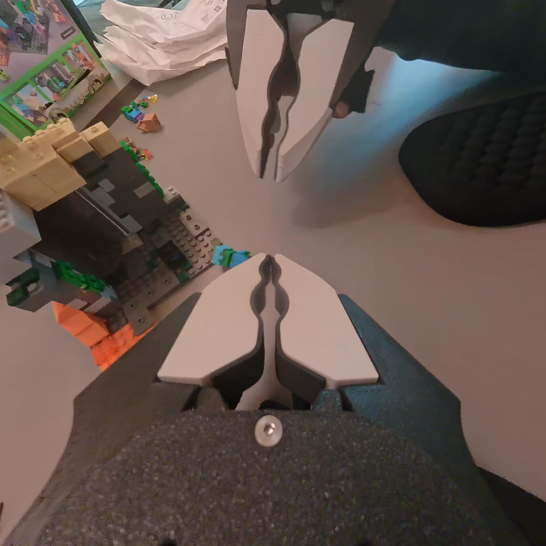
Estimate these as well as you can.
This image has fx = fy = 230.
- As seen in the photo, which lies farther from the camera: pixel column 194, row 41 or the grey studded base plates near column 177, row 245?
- It's pixel column 194, row 41.
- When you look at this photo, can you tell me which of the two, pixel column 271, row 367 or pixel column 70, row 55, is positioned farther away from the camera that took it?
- Pixel column 70, row 55 is more distant.
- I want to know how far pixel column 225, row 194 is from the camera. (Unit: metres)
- It's roughly 0.239 m from the lens.
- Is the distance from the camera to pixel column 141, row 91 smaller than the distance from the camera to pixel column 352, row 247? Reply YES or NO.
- NO.
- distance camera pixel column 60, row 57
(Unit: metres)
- 0.347 m, roughly.
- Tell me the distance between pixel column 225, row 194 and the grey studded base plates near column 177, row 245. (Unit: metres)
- Around 0.073 m.
